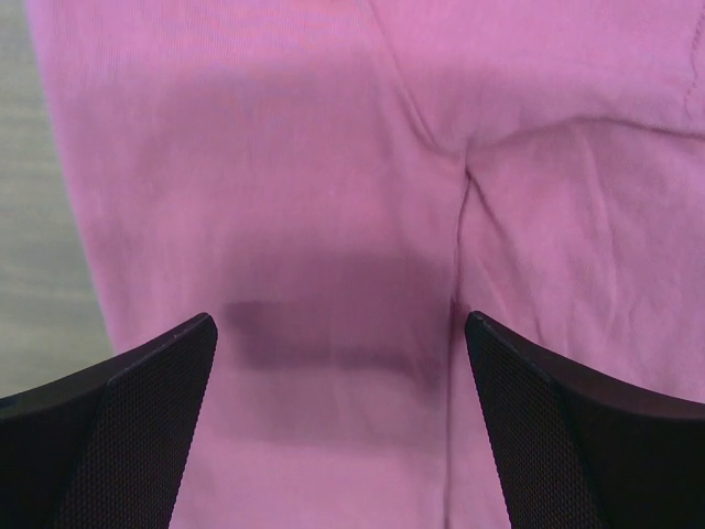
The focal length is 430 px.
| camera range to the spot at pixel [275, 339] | 16.7cm |
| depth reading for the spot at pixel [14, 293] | 16.9cm |
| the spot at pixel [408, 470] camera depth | 18.2cm |
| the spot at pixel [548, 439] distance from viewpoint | 8.7cm |
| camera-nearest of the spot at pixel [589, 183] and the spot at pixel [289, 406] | the spot at pixel [589, 183] |
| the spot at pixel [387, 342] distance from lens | 16.5cm |
